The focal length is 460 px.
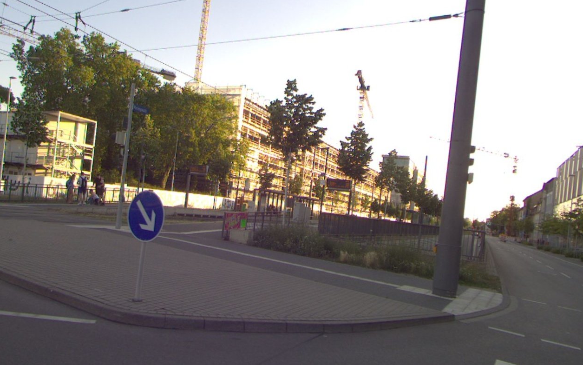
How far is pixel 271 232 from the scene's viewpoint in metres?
16.1

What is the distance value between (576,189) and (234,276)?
90.3m

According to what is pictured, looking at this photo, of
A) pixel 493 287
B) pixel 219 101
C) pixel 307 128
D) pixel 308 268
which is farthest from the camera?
pixel 219 101

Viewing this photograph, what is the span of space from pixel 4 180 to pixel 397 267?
4546 centimetres

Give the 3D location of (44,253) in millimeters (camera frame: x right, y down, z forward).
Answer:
(-4285, 1178, 7586)

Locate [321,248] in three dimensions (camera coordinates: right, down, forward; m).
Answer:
(0.98, 2.09, 15.24)

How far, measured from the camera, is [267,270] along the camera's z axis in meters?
9.79

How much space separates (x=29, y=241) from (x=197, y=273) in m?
3.56

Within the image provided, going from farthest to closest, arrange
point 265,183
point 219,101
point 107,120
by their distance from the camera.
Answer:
1. point 219,101
2. point 107,120
3. point 265,183

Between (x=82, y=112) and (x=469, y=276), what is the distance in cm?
5496

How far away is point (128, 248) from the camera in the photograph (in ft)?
30.9

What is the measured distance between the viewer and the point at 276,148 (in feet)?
57.3

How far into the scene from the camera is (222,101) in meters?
70.1

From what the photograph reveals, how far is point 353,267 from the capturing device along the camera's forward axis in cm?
1341

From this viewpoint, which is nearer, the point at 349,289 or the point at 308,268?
the point at 349,289

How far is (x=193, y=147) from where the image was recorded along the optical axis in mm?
64628

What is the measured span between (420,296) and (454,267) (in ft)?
3.16

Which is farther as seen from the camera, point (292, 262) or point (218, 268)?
point (292, 262)

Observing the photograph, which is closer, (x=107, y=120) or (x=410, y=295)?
(x=410, y=295)

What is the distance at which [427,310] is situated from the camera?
300 inches

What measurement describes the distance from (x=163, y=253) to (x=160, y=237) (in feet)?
14.4

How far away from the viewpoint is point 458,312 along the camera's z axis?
8.33 metres

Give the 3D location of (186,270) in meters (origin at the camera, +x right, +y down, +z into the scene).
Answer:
(-1.83, 1.48, 7.81)
